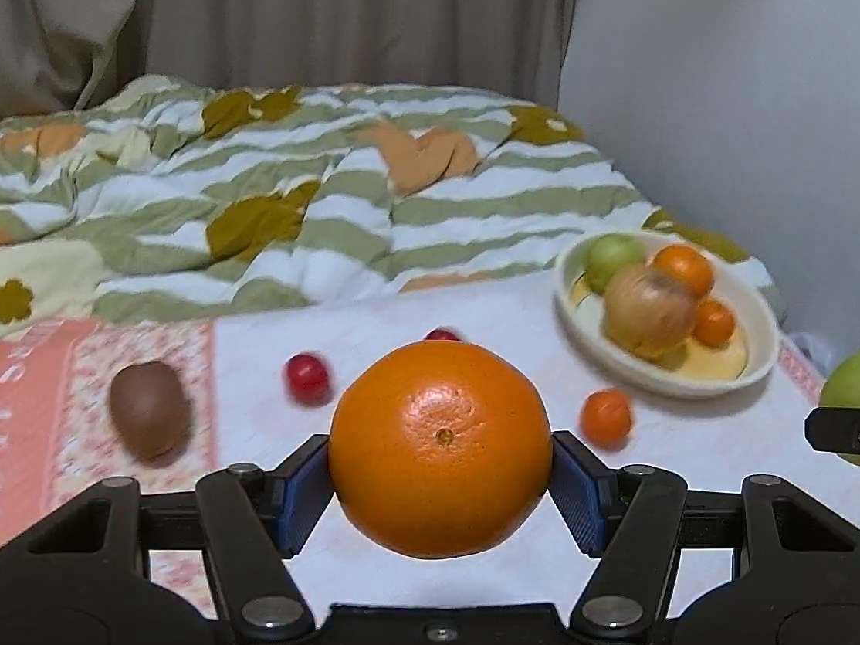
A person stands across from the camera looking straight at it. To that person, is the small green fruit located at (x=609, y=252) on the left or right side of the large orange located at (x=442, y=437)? Left
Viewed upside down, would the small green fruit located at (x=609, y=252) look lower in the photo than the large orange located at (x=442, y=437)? Yes
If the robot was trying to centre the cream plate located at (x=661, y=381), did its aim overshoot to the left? Yes
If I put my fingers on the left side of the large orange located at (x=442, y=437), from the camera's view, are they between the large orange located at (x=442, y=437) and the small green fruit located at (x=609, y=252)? No
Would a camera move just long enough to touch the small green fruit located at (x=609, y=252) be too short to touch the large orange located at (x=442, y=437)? No
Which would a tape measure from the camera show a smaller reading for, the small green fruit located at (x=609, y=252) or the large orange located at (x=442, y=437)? The large orange
